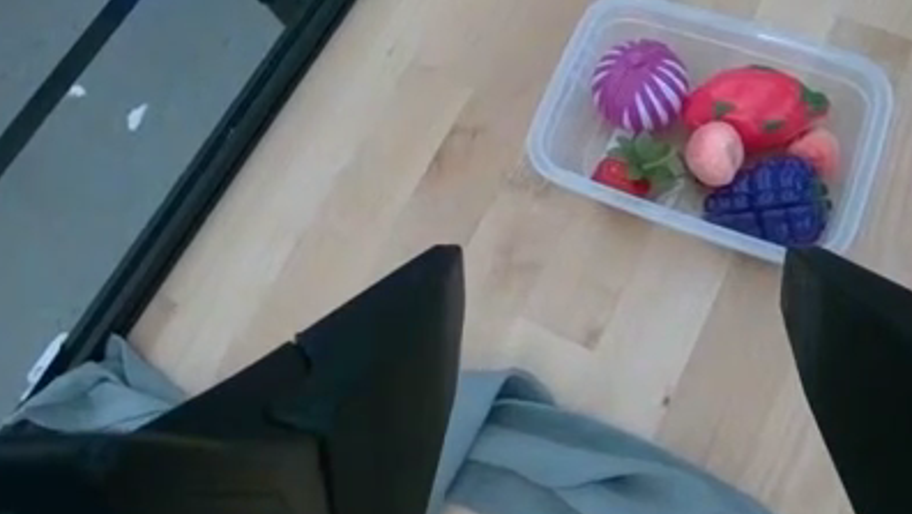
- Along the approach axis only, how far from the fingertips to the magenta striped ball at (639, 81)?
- 30.6 centimeters
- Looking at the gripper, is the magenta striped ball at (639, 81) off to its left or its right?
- Right
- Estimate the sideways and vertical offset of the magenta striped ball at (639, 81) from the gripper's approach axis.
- Right by 3.2 centimeters, down by 4.8 centimeters
